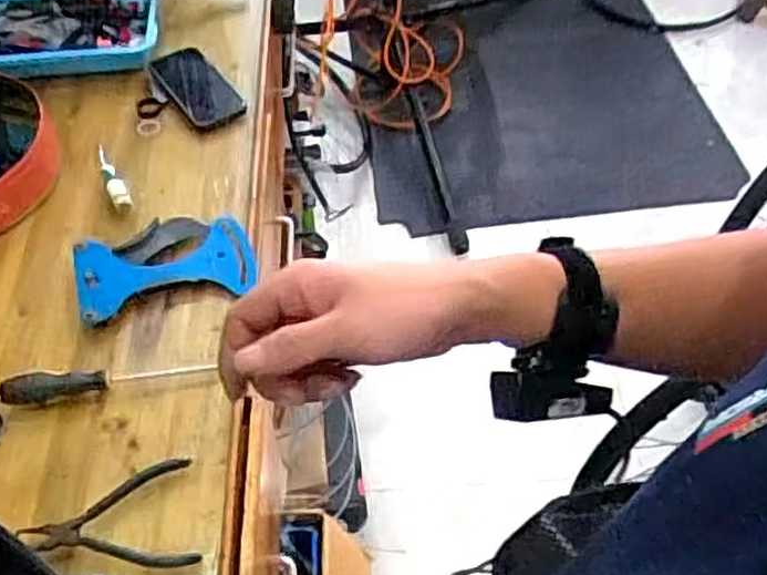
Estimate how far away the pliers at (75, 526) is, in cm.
68.9
